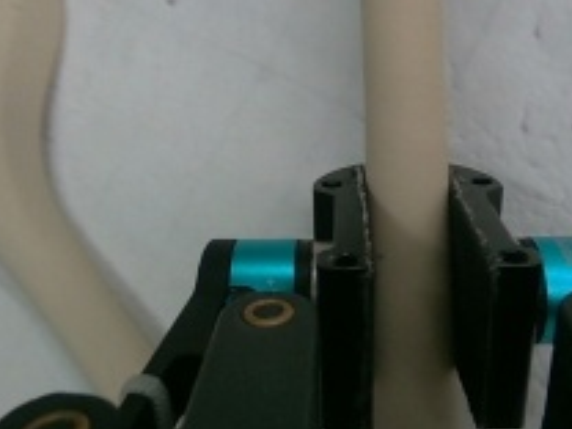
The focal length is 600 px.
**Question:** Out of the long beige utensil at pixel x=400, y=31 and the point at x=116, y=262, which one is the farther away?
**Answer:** point at x=116, y=262

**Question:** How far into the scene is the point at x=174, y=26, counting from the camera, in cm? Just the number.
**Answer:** 13.9

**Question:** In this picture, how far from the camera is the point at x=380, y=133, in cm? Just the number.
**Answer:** 9.4

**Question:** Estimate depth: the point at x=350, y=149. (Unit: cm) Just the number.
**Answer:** 11.8

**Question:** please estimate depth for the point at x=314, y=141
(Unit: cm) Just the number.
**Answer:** 12.1

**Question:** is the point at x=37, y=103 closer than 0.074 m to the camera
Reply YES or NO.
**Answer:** NO

